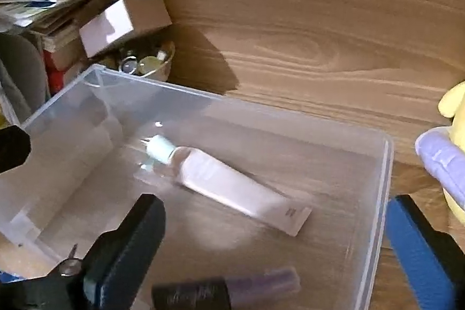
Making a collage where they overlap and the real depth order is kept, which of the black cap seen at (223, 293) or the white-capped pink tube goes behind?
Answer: the white-capped pink tube
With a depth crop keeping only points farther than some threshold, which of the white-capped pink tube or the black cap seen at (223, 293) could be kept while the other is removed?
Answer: the white-capped pink tube
